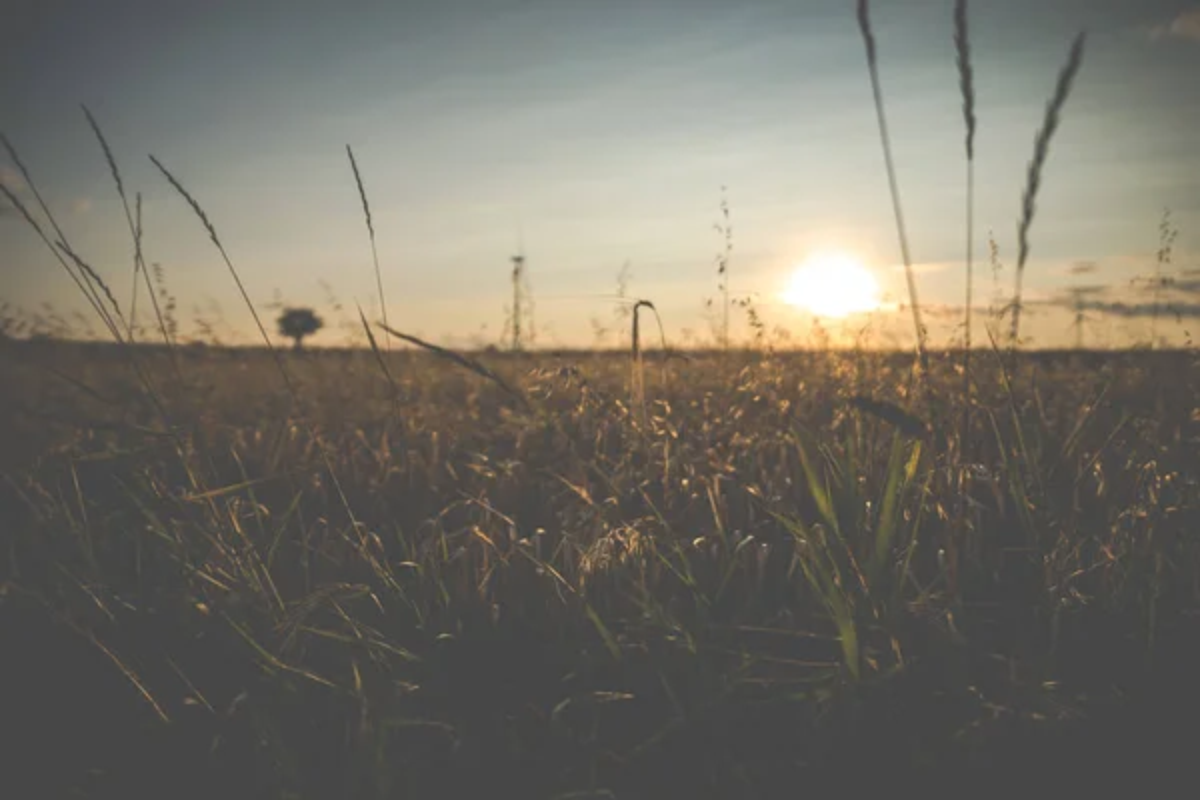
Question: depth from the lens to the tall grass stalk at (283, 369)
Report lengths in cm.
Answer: 141.0 cm or so.

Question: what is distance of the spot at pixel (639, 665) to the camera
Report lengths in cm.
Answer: Looks like 115.3 cm.

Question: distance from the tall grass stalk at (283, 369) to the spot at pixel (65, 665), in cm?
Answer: Estimated: 46.5 cm.

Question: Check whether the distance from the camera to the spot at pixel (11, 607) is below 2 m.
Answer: Yep.

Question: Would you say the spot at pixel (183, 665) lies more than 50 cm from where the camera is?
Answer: Yep.

